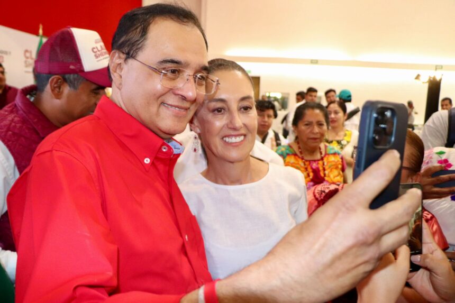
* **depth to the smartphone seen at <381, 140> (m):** 0.67
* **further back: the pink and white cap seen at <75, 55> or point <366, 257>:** pink and white cap seen at <75, 55>
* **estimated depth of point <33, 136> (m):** 1.26
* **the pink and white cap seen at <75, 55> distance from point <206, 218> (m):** 0.60
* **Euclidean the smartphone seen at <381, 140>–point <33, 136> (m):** 0.92
